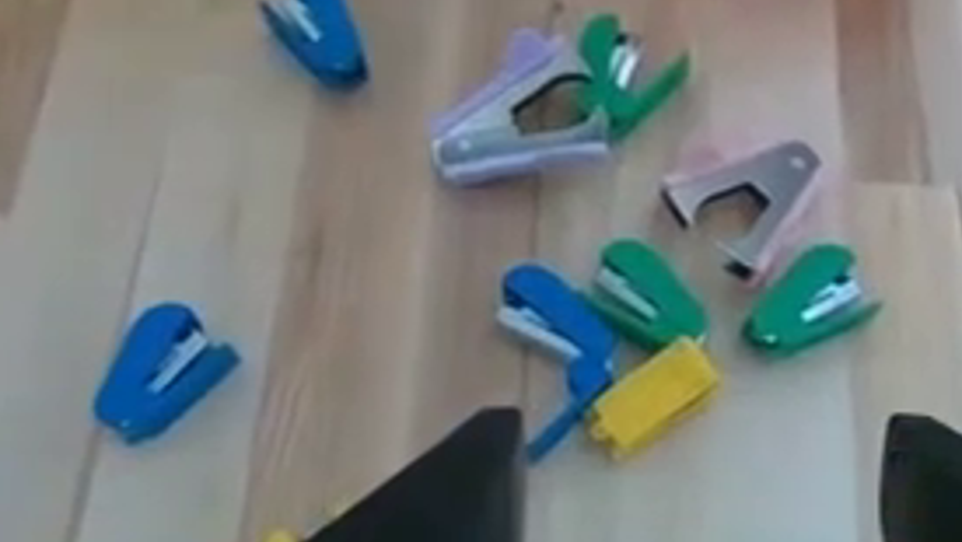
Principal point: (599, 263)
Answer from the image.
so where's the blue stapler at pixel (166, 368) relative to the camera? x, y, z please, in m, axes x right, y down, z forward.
(-0.123, 0.030, 0.321)

